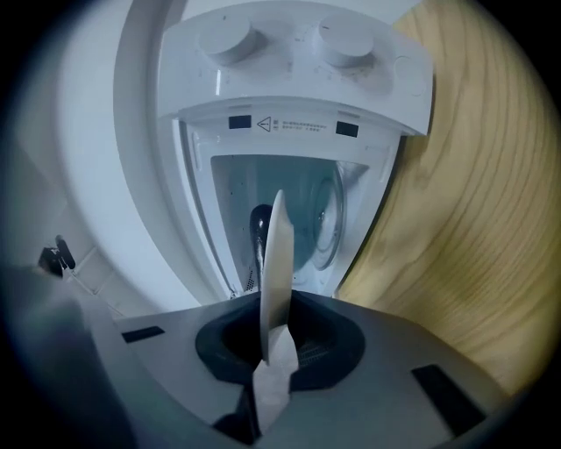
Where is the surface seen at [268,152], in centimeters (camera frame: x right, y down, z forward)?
(-1.5, -7.3, 12.5)

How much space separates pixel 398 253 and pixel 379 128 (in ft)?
0.466

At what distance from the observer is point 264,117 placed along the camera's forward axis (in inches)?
4.03

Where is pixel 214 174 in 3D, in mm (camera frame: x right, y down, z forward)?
(-81, -59, 140)

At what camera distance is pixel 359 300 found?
0.628ft

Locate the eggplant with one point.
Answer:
(259, 229)

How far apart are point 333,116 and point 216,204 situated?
0.165 m

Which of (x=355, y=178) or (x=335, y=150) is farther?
(x=355, y=178)

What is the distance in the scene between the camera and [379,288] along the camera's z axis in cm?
15.2

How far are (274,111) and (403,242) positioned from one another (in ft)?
0.636

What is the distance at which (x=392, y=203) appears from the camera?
5.75 inches

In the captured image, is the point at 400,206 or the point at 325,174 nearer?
the point at 400,206

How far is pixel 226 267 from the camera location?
0.235 m

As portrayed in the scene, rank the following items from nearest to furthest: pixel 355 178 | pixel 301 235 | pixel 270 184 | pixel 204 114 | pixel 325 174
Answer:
1. pixel 204 114
2. pixel 355 178
3. pixel 325 174
4. pixel 270 184
5. pixel 301 235

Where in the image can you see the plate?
(274, 254)

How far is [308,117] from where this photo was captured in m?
0.100

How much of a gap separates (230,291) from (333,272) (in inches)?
9.41

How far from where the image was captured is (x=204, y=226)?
7.13 inches

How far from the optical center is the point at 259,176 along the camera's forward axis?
36.0 cm
